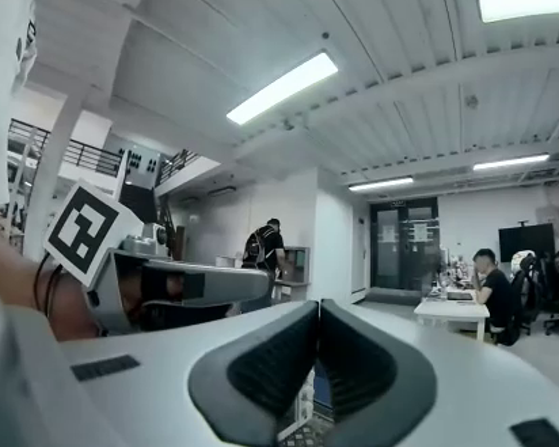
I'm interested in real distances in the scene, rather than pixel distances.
From the point at (x=251, y=222) to the point at (x=415, y=136) it is 3.70 m.
distance from the point at (x=414, y=243) to the point at (x=422, y=313) is roughly 3.77 m
The point at (x=414, y=243) appears at a camera distance of 4.49 m.
The point at (x=251, y=222) has a depth from the camera of 4.76 m.
A straight line from the point at (x=497, y=129) to the point at (x=330, y=11) would be 2.82 m long.
From the viewpoint of this photo, the point at (x=422, y=313) is 1.42 m away.
Between the point at (x=497, y=129) and the point at (x=330, y=11), the one closer to the camera is the point at (x=330, y=11).
Of the two, the point at (x=415, y=136) and the point at (x=300, y=188), the farther is the point at (x=300, y=188).
